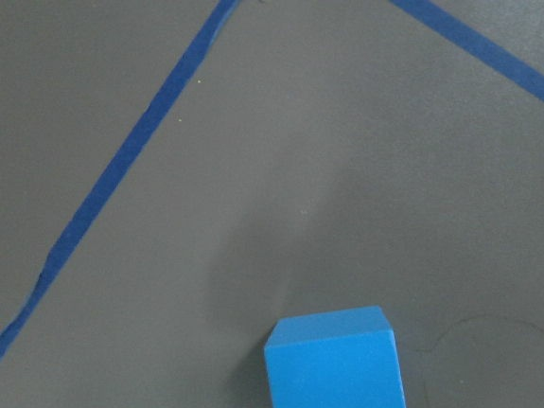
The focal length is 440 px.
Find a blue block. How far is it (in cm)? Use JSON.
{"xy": [333, 366], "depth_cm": 16.0}
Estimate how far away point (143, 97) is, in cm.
21.8
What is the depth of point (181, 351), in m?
0.22
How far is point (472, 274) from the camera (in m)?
0.21
